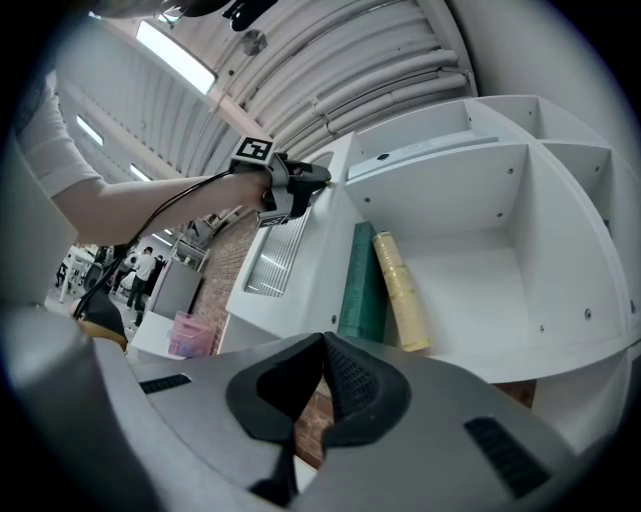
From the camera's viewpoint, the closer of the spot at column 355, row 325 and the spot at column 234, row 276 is the spot at column 355, row 325.
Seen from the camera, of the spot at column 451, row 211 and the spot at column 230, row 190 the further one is the spot at column 451, row 211.
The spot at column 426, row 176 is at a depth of 24.8 cm.
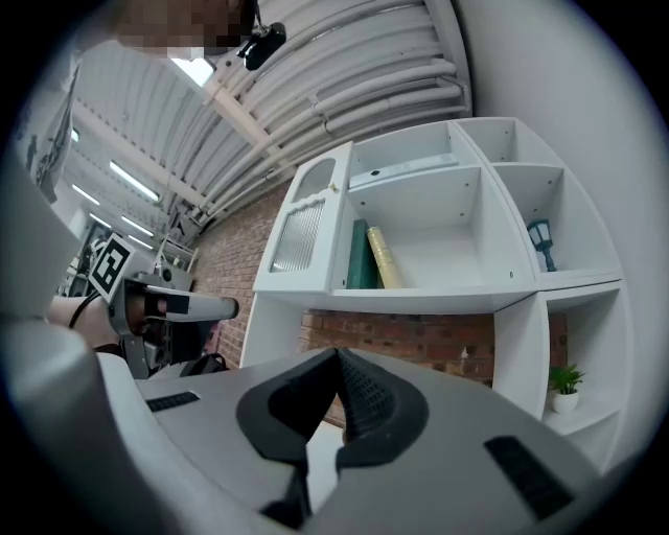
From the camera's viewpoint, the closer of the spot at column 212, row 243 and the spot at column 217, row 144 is the spot at column 217, row 144.
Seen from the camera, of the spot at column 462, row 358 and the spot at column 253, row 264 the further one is the spot at column 253, row 264.
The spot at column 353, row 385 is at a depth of 8.5 cm.
